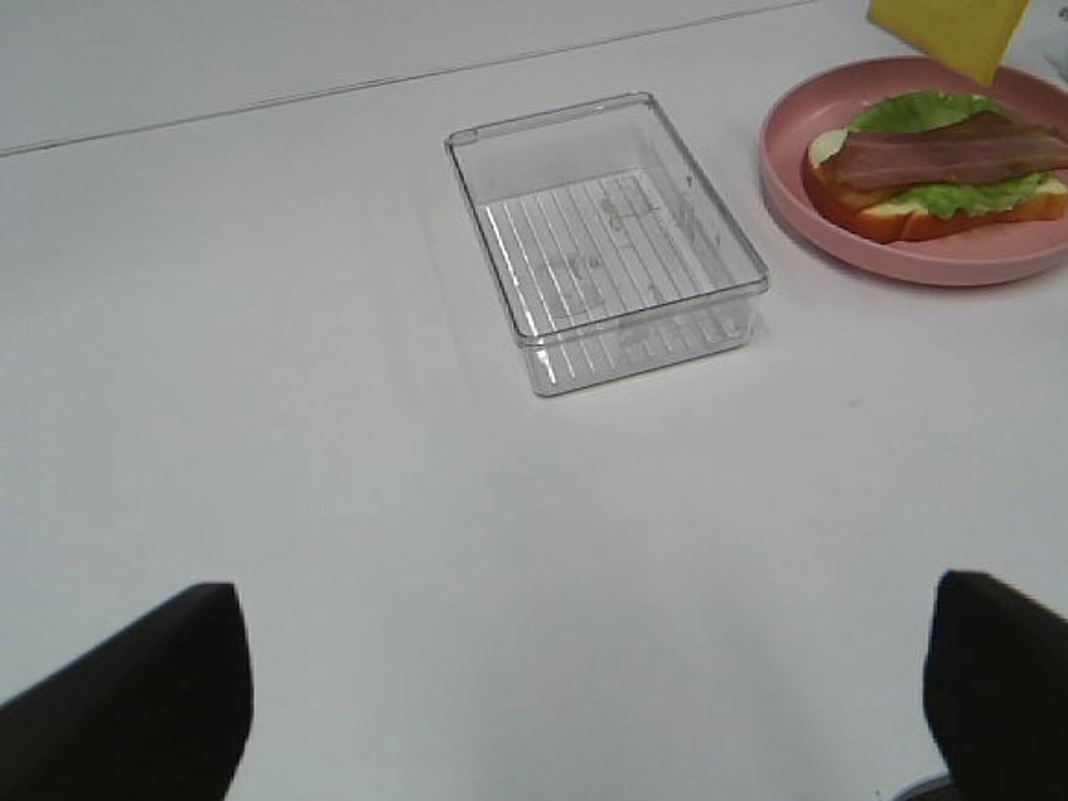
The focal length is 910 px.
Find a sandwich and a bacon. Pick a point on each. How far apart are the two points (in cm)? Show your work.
Sandwich: pixel (934, 164), depth ~ 53.2 cm
Bacon: pixel (984, 148), depth ~ 53.8 cm
Offset in the image plane ~ 3.3 cm
Depth offset = 53.8 - 53.2 = 0.6 cm
Total distance = sqrt(offset in the image plane**2 + depth offset**2) = sqrt(3.3**2 + 0.6**2) = 3.4 cm
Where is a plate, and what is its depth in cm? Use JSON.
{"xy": [1000, 253], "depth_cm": 52.1}
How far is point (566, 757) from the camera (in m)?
0.35
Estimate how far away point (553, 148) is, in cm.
57.4
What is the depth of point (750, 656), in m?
0.38
